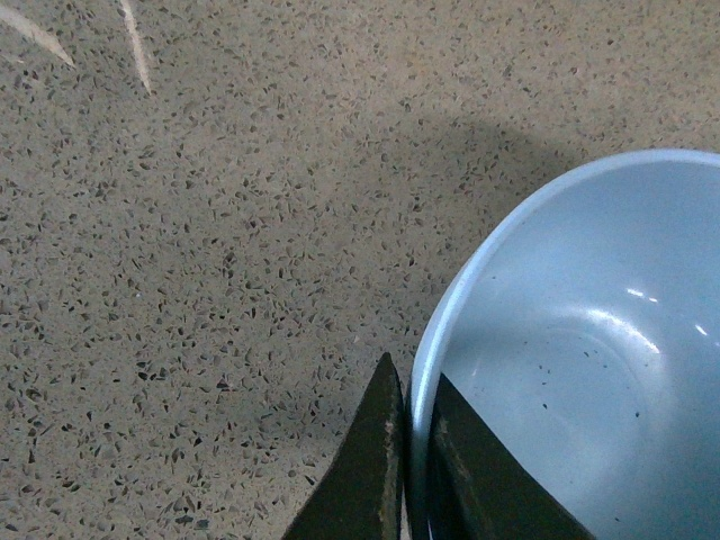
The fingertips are 1.6 inches off the floor.
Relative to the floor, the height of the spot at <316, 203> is 0.0 inches.
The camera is 5.6 inches above the floor.
